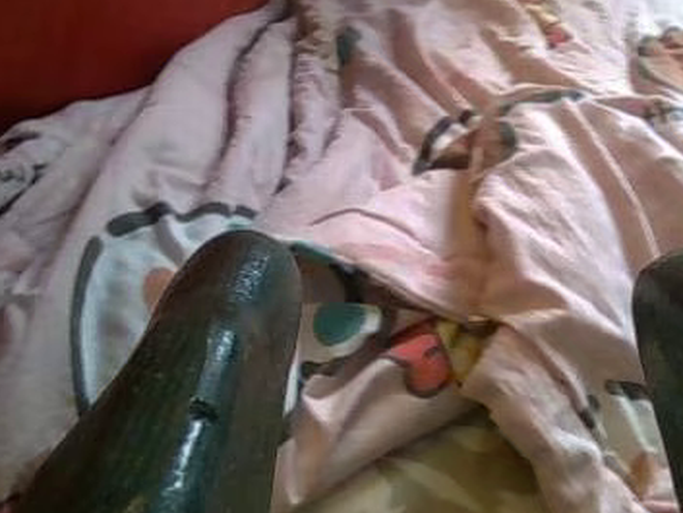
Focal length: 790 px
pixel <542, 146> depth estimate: 47.9 cm.
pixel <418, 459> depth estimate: 40.1 cm.
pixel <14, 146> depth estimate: 47.2 cm.
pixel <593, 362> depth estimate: 39.1 cm.
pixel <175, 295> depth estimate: 8.9 cm.
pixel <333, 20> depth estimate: 74.5 cm.
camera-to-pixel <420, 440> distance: 40.8 cm.
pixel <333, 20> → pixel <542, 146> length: 33.8 cm.
